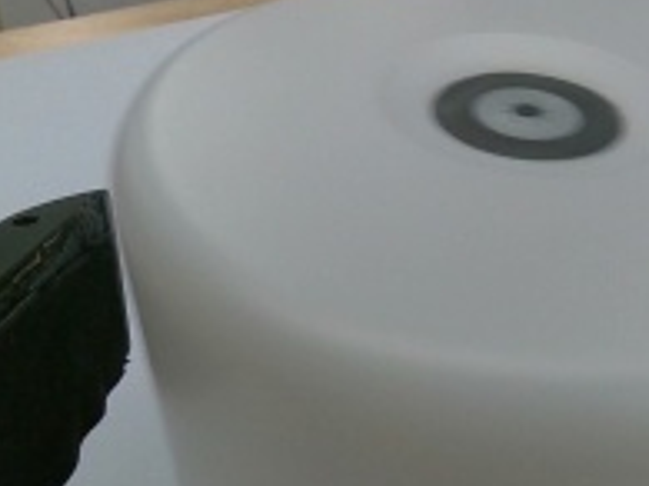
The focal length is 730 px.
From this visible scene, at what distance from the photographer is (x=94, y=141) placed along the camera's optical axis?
30.4 cm

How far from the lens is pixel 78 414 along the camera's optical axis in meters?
0.084

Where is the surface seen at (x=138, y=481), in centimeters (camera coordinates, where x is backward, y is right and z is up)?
(-18.3, -4.4, -5.8)

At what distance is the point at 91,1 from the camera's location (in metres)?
1.782

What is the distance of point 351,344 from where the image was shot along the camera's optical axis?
0.046 metres

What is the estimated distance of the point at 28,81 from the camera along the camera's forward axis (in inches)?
13.73

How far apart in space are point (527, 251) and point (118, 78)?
12.92 inches

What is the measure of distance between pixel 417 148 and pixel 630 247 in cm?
1.8

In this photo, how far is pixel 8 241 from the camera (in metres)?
0.081

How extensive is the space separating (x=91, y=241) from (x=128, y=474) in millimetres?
117

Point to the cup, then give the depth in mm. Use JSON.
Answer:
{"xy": [544, 307], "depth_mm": 46}

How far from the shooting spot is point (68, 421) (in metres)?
0.082

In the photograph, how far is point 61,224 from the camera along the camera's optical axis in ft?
0.277

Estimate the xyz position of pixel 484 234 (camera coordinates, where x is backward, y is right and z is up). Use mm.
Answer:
(-50, 11, 1)
